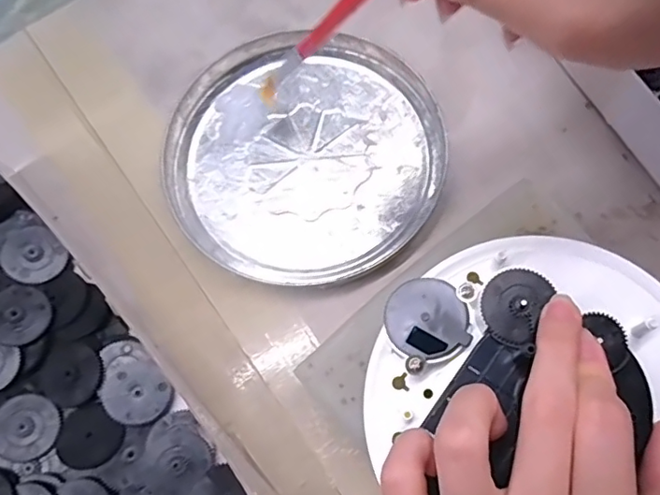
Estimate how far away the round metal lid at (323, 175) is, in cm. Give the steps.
Opposite edges: (163, 155), (448, 155)
Actual size ≈ 13.6 cm
Size in the image = 448 - 163 = 285 px
Focal length ≈ 550 px
Distance from the camera = focal length * actual size / size in the image = 550 * 13.6 / 285 = 26.2 cm
